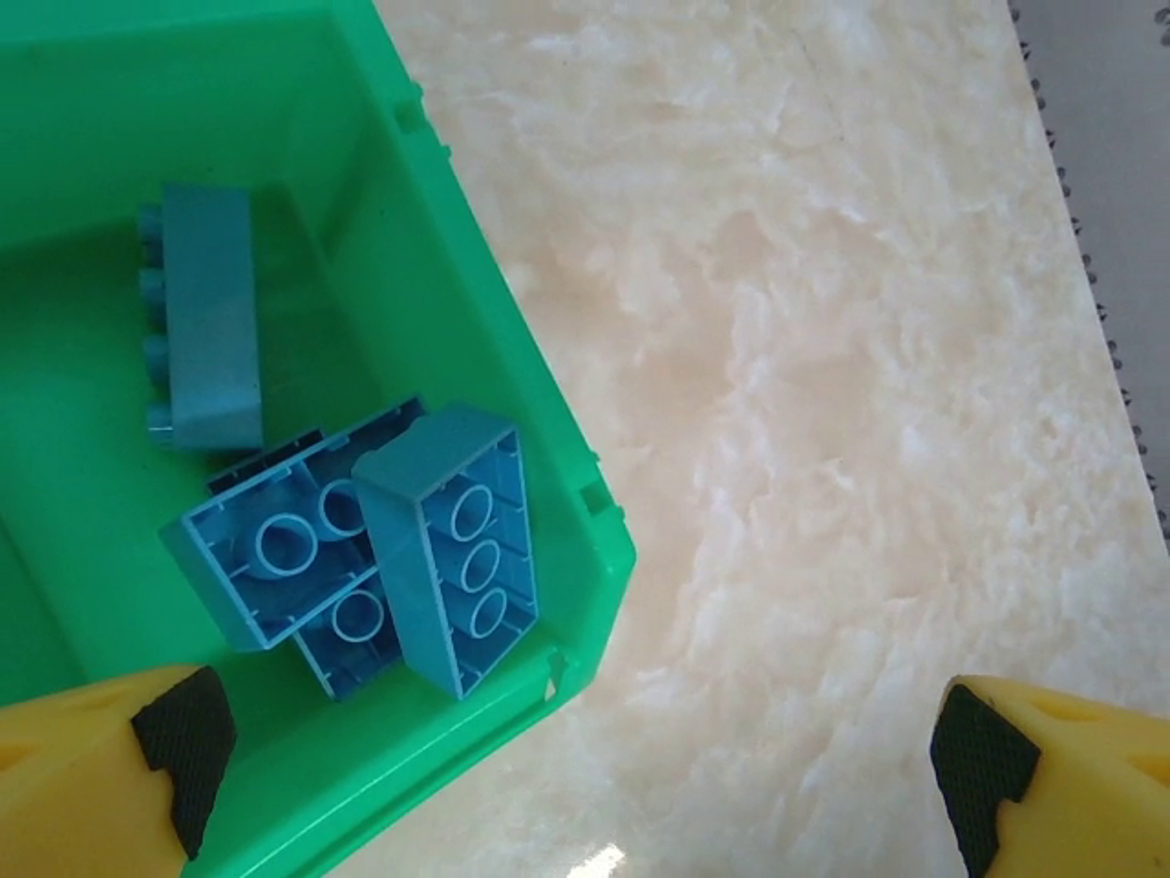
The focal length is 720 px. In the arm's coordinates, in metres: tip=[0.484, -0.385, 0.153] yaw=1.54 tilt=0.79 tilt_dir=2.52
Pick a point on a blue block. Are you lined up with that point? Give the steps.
Blue block: at (441, 492)
Going straight down, the gripper lands at: (396, 646)
Offset right in the picture ≈ 0.001 m
Offset up in the picture ≈ 0.033 m
Picture right, in the arm's axes = (cos(yaw), sin(yaw)) = (cos(1.54), sin(1.54)) = (0.031, 1.000)
Picture up, in the arm's axes = (-sin(yaw), cos(yaw)) = (-1.000, 0.031)
Move = offset right · picture right + offset up · picture up = 0.001 · (0.031, 1.000) + 0.033 · (-1.000, 0.031) = (-0.033, 0.002) m
Goal = tip + move = (0.484, -0.385) + (-0.033, 0.002) = (0.451, -0.383) m
Distance to move = √((-0.033)² + 0.002²) = 0.033 m
Lined up (within 0.02 m)? 0.033 ≥ 0.02, so no
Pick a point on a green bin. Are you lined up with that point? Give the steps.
Green bin: at (286, 99)
Going straight down, the gripper lands at: (396, 646)
Offset right in the picture ≈ -0.034 m
Offset up in the picture ≈ 0.128 m
Picture right, in the arm's axes = (cos(yaw), sin(yaw)) = (cos(1.54), sin(1.54)) = (0.031, 1.000)
Picture up, in the arm's axes = (-sin(yaw), cos(yaw)) = (-1.000, 0.031)
Move = offset right · picture right + offset up · picture up = -0.034 · (0.031, 1.000) + 0.128 · (-1.000, 0.031) = (-0.129, -0.030) m
Goal = tip + move = (0.484, -0.385) + (-0.129, -0.030) = (0.355, -0.415) m
Distance to move = √((-0.129)² + (-0.030)²) = 0.132 m
Lined up (within 0.02 m)? 0.132 ≥ 0.02, so no
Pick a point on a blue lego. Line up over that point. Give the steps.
Blue lego: at (196, 282)
Going straight down, the gripper lands at: (396, 646)
Offset right in the picture ≈ -0.049 m
Offset up in the picture ≈ 0.082 m
Picture right, in the arm's axes = (cos(yaw), sin(yaw)) = (cos(1.54), sin(1.54)) = (0.031, 1.000)
Picture up, in the arm's axes = (-sin(yaw), cos(yaw)) = (-1.000, 0.031)
Move = offset right · picture right + offset up · picture up = -0.049 · (0.031, 1.000) + 0.082 · (-1.000, 0.031) = (-0.084, -0.046) m
Goal = tip + move = (0.484, -0.385) + (-0.084, -0.046) = (0.400, -0.431) m
Distance to move = √((-0.084)² + (-0.046)²) = 0.096 m
Lined up before the move (within 0.02 m)? 0.096 ≥ 0.02, so no
